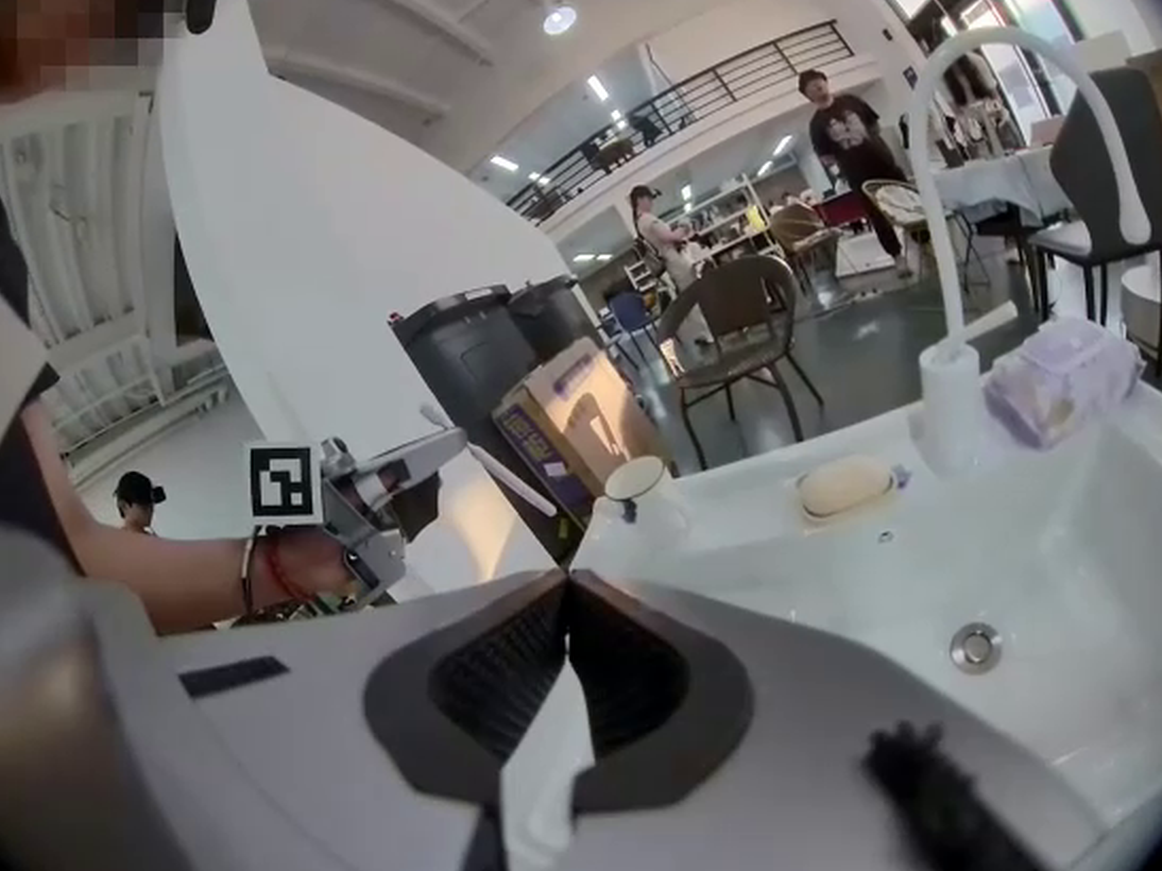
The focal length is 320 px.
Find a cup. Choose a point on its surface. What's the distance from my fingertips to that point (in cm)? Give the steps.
Where the fingertips would meet: pixel (554, 557), depth ≈ 10.7 cm
Cup: pixel (631, 483), depth ≈ 35.2 cm
Forward = object depth − fingertip depth = 35.2 − 10.7 = 24.5 cm
Right of the fingertips ≈ 7.2 cm
Down from the fingertips ≈ 3.3 cm
Total distance = √(forward² + right² + down²) = √(24.5² + 7.2² + 3.3²) = 25.7 cm
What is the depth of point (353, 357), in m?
0.467
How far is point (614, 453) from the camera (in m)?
1.031
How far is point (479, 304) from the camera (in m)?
1.033
